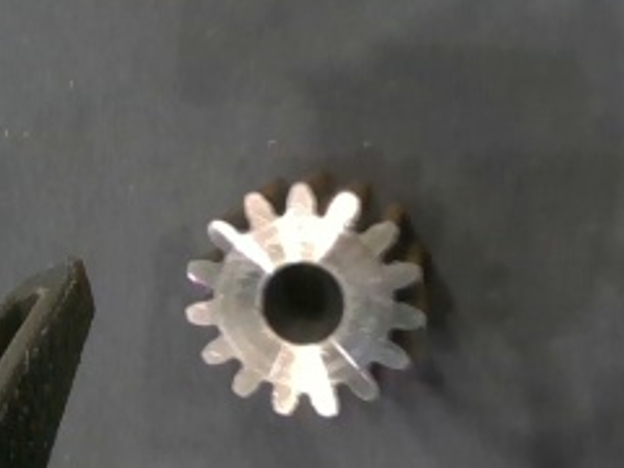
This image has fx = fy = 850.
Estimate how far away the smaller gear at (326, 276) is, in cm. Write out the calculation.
Real size ≈ 3.6 cm
Opposite edges: (238, 365), (382, 222)
Apparent size = √((382 − 238)² + (365 − 222)²) = 203 px
Distance = focal length × real size ÷ apparent size = 850 × 3.6 ÷ 203 = 15.1 cm
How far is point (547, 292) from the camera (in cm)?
16.7
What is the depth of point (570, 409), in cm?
17.3
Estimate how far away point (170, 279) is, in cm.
17.3
